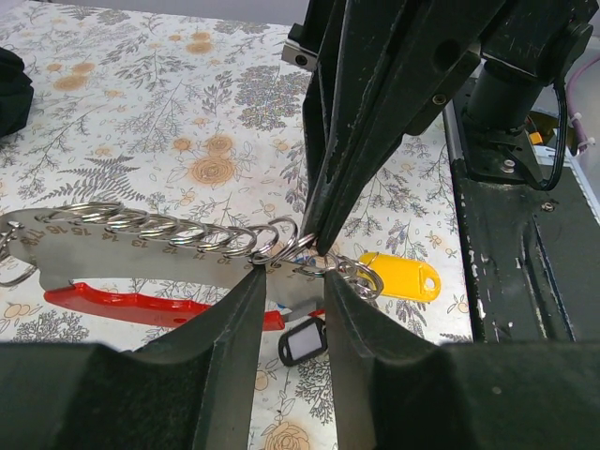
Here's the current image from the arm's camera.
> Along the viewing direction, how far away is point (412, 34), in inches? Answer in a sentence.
It's roughly 4.4 inches from the lens.
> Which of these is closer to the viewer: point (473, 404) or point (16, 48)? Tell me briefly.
Point (473, 404), by the look of it.
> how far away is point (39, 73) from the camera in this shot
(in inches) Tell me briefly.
18.6 inches, roughly.
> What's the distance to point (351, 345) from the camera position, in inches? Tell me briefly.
Looks like 3.0 inches.
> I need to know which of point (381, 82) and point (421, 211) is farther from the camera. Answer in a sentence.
Point (421, 211) is deeper.
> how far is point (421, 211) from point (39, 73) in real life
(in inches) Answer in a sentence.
They're about 20.1 inches apart.
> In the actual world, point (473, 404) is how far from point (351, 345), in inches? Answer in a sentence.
It comes to 1.8 inches.
